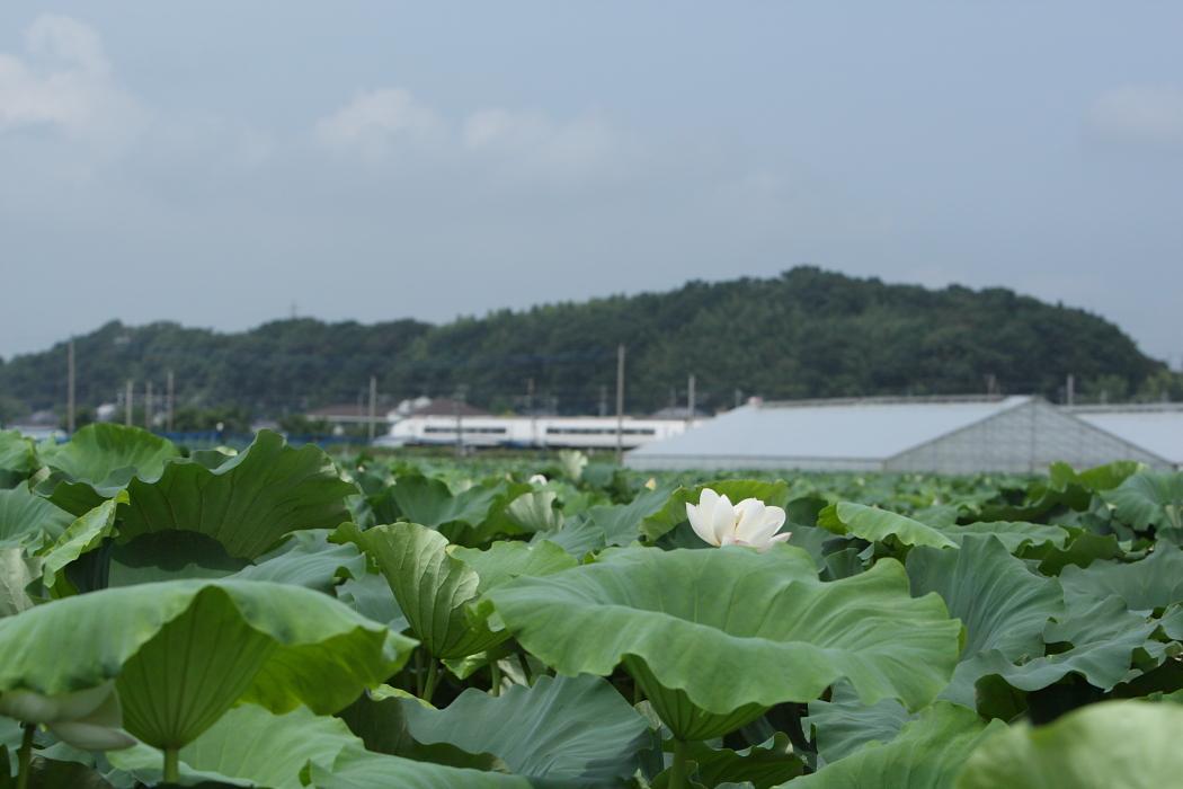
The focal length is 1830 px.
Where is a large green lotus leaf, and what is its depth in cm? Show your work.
Position in the image: (735, 631)
Endpoints: (497, 614), (954, 646)
Span in pixels = sqrt((954 - 497)^2 + (646 - 614)^2) = 458 px
Real span: about 63.9 cm
Distance from the camera = focal length * real span / span in pixels = 1830 * 63.9 / 458 = 255.3 cm
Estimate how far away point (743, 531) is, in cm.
264.8
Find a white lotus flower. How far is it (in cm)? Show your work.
Position in the image: (736, 522)
Endpoints: (686, 512), (791, 532)
Span in pixels = sqrt((791 - 686)^2 + (532 - 512)^2) = 107 px
Real span: about 15.5 cm
Distance from the camera = focal length * real span / span in pixels = 1830 * 15.5 / 107 = 265.1 cm
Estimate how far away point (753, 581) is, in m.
2.571
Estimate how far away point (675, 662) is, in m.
2.538
